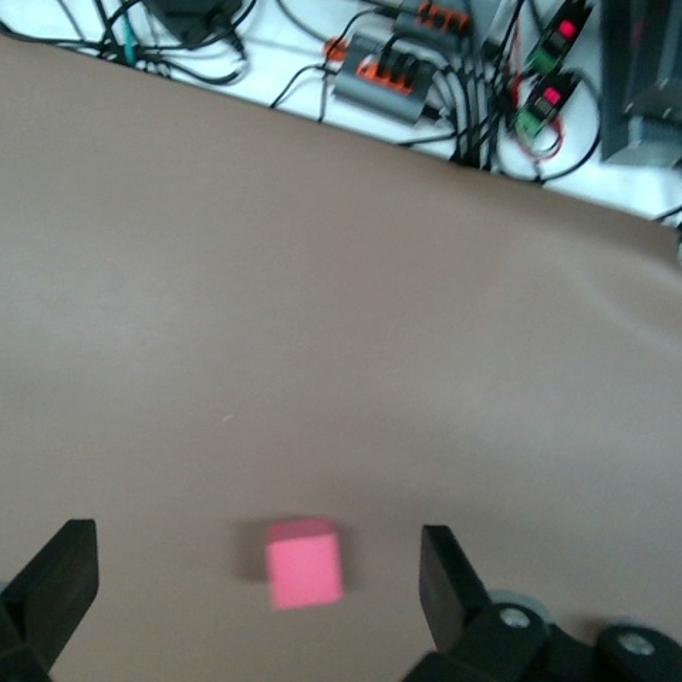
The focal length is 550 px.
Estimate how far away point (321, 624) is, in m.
0.549
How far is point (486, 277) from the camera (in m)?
0.567
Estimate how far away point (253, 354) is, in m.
0.554
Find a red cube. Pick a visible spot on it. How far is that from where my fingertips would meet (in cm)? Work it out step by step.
Where the fingertips would meet: at (259, 555), depth: about 16.4 cm
Red cube: at (304, 564), depth: about 49.2 cm
Forward = object depth - fingertip depth = 49.2 - 16.4 = 32.8 cm
Right of the fingertips: about 2.0 cm
Down from the fingertips: about 13.3 cm
Total distance = sqrt(forward^2 + right^2 + down^2) = sqrt(32.8^2 + 2.0^2 + 13.3^2) = 35.5 cm
